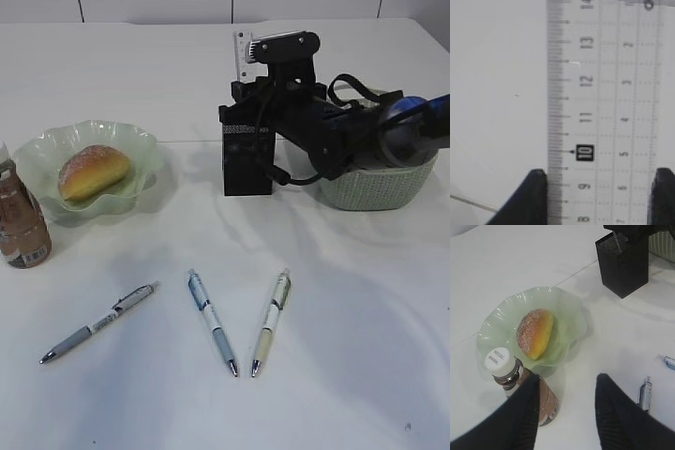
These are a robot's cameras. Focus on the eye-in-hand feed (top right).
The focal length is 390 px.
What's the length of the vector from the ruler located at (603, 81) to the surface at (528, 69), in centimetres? 43.0 centimetres.
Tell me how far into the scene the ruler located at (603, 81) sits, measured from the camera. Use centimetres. 10.8 centimetres.
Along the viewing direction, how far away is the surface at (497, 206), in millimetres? 325 millimetres.
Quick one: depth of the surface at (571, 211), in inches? 4.7 inches.
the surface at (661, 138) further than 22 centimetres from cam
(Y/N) Y.
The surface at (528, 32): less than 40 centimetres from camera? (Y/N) N.
